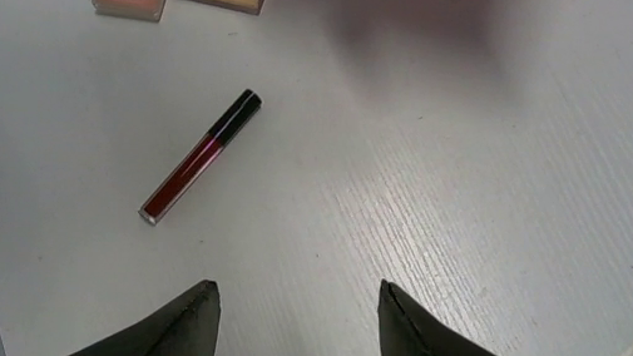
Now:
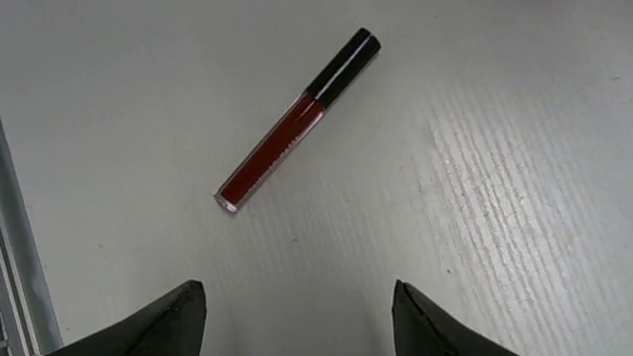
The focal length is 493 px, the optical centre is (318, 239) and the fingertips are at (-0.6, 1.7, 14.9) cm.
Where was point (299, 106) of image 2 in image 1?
[203, 143]
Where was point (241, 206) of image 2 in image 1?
[159, 219]
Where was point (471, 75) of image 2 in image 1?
[332, 124]
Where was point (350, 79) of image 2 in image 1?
[240, 124]
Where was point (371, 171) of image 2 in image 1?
[260, 190]
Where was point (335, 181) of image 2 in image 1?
[232, 197]
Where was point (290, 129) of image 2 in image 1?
[197, 160]
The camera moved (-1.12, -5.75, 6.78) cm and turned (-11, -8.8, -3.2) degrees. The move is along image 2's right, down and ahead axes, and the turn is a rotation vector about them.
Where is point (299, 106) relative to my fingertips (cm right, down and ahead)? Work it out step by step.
Same point in image 1: (203, 143)
Lens distortion: small
Without the rotation = (203, 143) rotated by (11, 8.8, 3.2) degrees = (285, 39)
Parallax in y = 39 - 106 = -67 px
Pixels from centre = 39 - 239 = -200 px
Depth = (focal length · move down - pixels from centre · move ahead) / parallax = (493 · (-5.75) - (-200) · 6.78) / (-67) = (-2834.75 - (-1356)) / (-67) = -1478.75 / (-67) = 22.1 cm
Right of the camera = (x - centre x) · depth / focal length = (299 - 318) · 22.1 / 493 = -0.9 cm
Down from the camera = (y - centre y) · depth / focal length = (106 - 239) · 22.1 / 493 = -6.0 cm
From the fingertips = (right, down, depth) - fingertips = (-0.9, -6.0, 22.1) - (-0.6, 1.7, 14.9) = (-0.3, -7.7, 7.2) cm
If I closed now, would that point be between the fingertips? no
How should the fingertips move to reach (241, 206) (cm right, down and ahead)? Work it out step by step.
Same point in image 1: (159, 219)
Lens distortion: small
Without the rotation = (159, 219) rotated by (11, 8.8, 3.2) degrees = (240, 118)
Parallax in y = 118 - 206 = -88 px
Pixels from centre = 118 - 239 = -121 px
Depth = (focal length · move down - pixels from centre · move ahead) / parallax = (493 · (-5.75) - (-121) · 6.78) / (-88) = (-2834.75 - (-820.38)) / (-88) = -2014.37 / (-88) = 22.9 cm
Right of the camera = (x - centre x) · depth / focal length = (241 - 318) · 22.9 / 493 = -3.6 cm
Down from the camera = (y - centre y) · depth / focal length = (206 - 239) · 22.9 / 493 = -1.5 cm
From the fingertips = (right, down, depth) - fingertips = (-3.6, -1.5, 22.9) - (-0.6, 1.7, 14.9) = (-3.0, -3.2, 8.0) cm
If I closed now, would that point be between the fingertips? no
